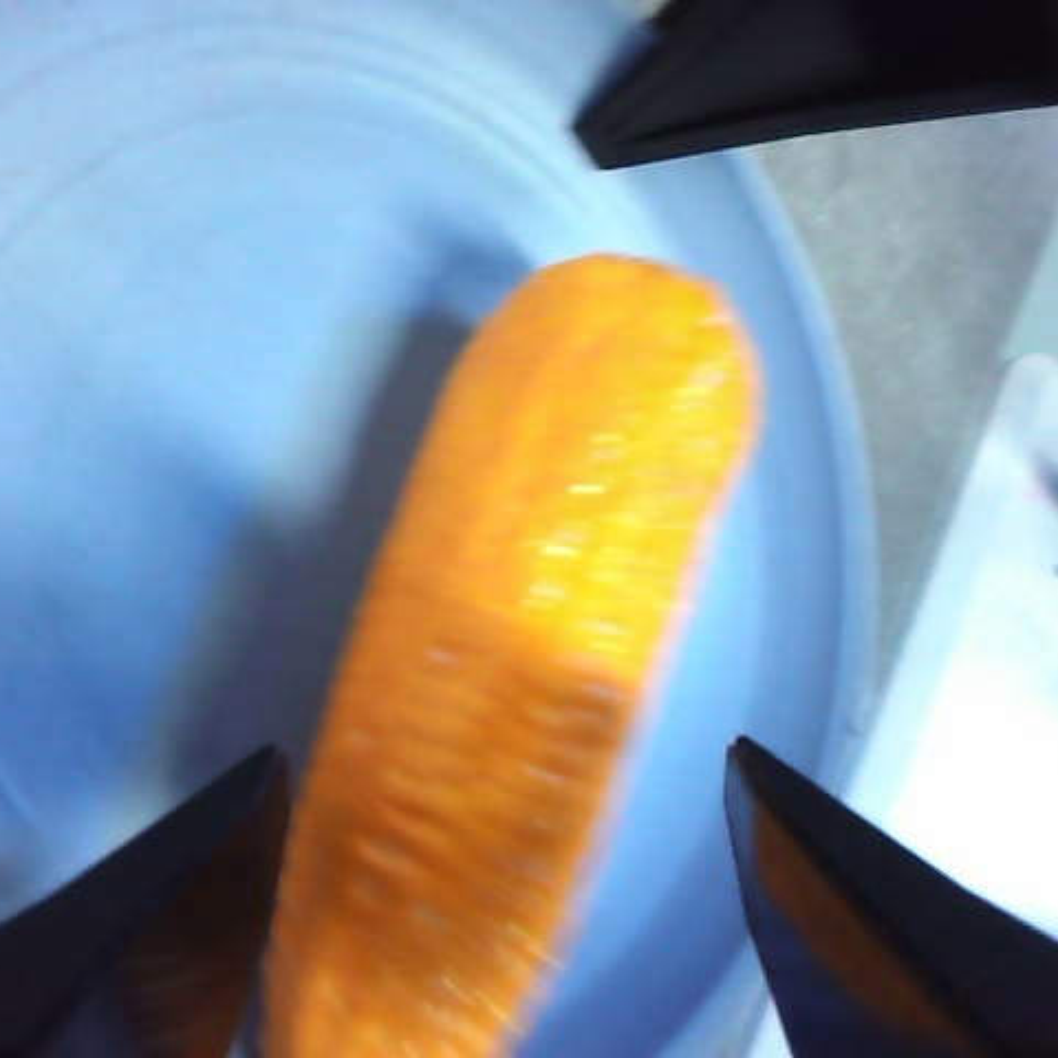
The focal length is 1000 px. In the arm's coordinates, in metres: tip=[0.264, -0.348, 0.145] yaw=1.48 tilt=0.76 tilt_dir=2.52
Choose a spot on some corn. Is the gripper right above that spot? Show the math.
Corn: pixel (527, 664)
Spot straight below the gripper: (278, 794)
Offset right in the picture ≈ 0.021 m
Offset up in the picture ≈ 0.020 m
Picture right, in the arm's axes = (cos(yaw), sin(yaw)) = (cos(1.48), sin(1.48)) = (0.091, 0.996)
Picture up, in the arm's axes = (-sin(yaw), cos(yaw)) = (-0.996, 0.091)
Move = offset right × picture right + offset up × picture up = 0.021 × (0.091, 0.996) + 0.020 × (-0.996, 0.091) = (-0.018, 0.023) m
Target = tip + move = (0.264, -0.348) + (-0.018, 0.023) = (0.246, -0.325) m
Distance to move = √((-0.018)² + 0.023²) = 0.029 m
Lined up (within 0.02 m)? 0.029 ≥ 0.02, so no
